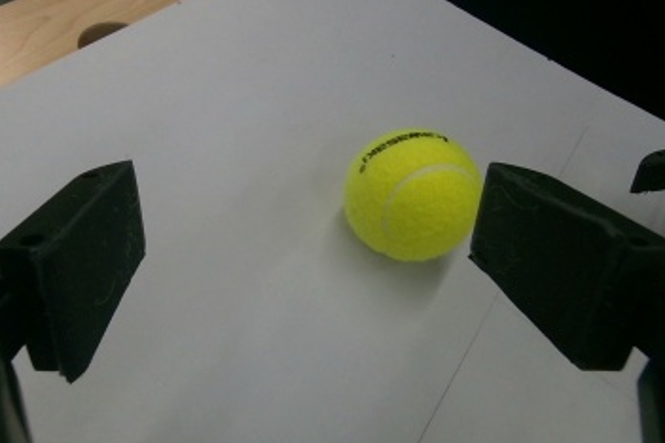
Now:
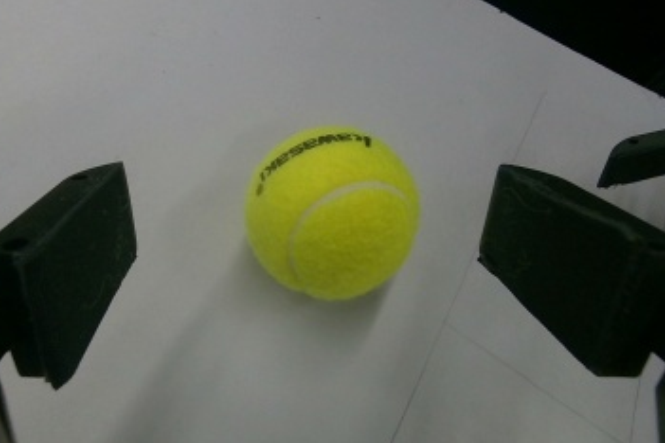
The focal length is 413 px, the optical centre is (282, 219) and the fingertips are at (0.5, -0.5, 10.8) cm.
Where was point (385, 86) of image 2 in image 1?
[448, 112]
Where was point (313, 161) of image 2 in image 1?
[406, 148]
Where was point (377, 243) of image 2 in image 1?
[452, 210]
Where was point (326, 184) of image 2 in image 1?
[416, 163]
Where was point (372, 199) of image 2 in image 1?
[450, 177]
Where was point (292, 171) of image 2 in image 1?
[390, 154]
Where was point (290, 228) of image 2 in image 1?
[387, 194]
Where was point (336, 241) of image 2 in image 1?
[422, 205]
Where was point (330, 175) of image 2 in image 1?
[419, 158]
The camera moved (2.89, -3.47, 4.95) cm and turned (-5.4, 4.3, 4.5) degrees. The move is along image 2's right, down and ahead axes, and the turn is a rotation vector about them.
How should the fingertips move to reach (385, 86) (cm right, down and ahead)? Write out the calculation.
Match in image 1: (448, 112)
Lens distortion: small
Without the rotation = (448, 112) rotated by (5.4, -4.3, -4.5) degrees = (407, 61)
Shift in y = 61 - 86 = -25 px
Pixels from centre = 61 - 219 = -158 px
Depth = (focal length * move down - pixels from centre * move ahead) / shift = (413 * (-3.47) - (-158) * 4.95) / (-25) = (-1433.11 - (-782.1)) / (-25) = -651.01 / (-25) = 26.0 cm
Right of the camera ~ 6.5 cm
Down from the camera ~ -8.5 cm
From the fingertips = (right, down, depth) - fingertips = (6.5, -8.5, 26.0) - (0.5, -0.5, 10.8) = (6.0, -8.0, 15.2) cm
Between the fingers? no
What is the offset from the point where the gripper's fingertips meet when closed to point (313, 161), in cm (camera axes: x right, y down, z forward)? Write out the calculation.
Match in image 1: (406, 148)
Lens distortion: small
Without the rotation = (406, 148) rotated by (5.4, -4.3, -4.5) degrees = (368, 101)
Shift in y = 101 - 161 = -60 px
Pixels from centre = 101 - 219 = -118 px
Depth = (focal length * move down - pixels from centre * move ahead) / shift = (413 * (-3.47) - (-118) * 4.95) / (-60) = (-1433.11 - (-584.1)) / (-60) = -849.01 / (-60) = 14.2 cm
Right of the camera = (x - centre x) * depth / focal length = (313 - 282) * 14.2 / 413 = 1.1 cm
Down from the camera = (y - centre y) * depth / focal length = (161 - 219) * 14.2 / 413 = -2.0 cm
From the fingertips = (right, down, depth) - fingertips = (1.1, -2.0, 14.2) - (0.5, -0.5, 10.8) = (0.6, -1.5, 3.4) cm
Between the fingers? no
